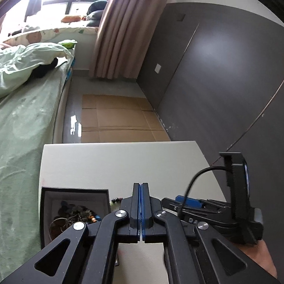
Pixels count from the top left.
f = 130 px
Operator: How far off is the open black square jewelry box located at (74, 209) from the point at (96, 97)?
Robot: 46.7 inches.
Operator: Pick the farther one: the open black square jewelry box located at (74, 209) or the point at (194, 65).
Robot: The point at (194, 65).
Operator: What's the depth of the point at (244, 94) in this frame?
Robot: 19.7 inches.
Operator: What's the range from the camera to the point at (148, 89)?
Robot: 54.3 inches.
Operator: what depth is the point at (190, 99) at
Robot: 34.0 inches.
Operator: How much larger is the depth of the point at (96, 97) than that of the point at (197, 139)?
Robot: 13.7 inches.
